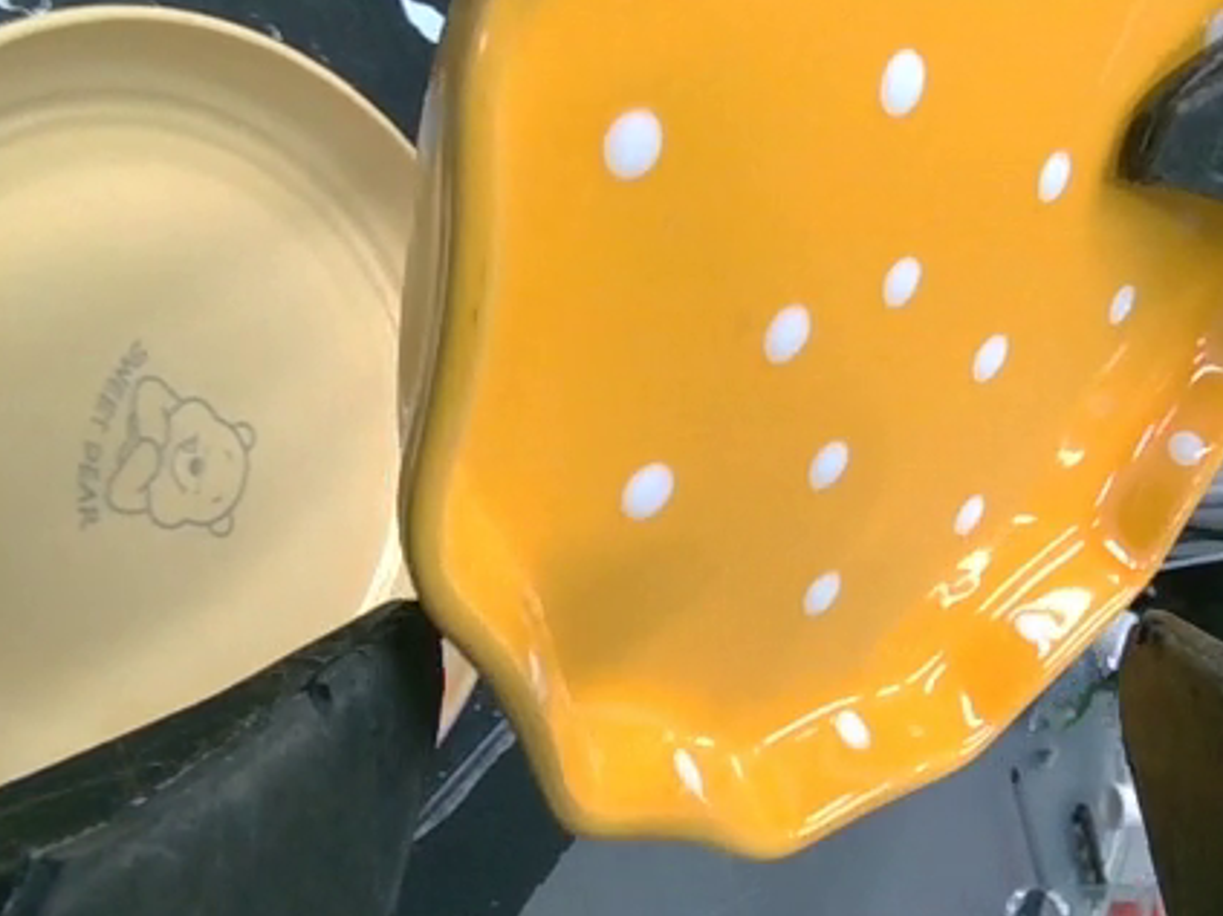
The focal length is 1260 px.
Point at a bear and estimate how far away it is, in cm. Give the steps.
Pixel: (183, 449)
Edge pixels: (122, 440), (246, 479)
Apparent span = √((246 - 122)² + (479 - 440)²) = 130 px
Real span ≈ 3.1 cm
Depth = focal length × real span / apparent span = 1260 × 3.1 / 130 = 30.0 cm
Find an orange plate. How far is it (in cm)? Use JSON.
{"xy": [857, 371], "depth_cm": 17.2}
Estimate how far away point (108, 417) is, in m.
0.287
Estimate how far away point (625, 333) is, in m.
0.136
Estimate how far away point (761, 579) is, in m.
0.179
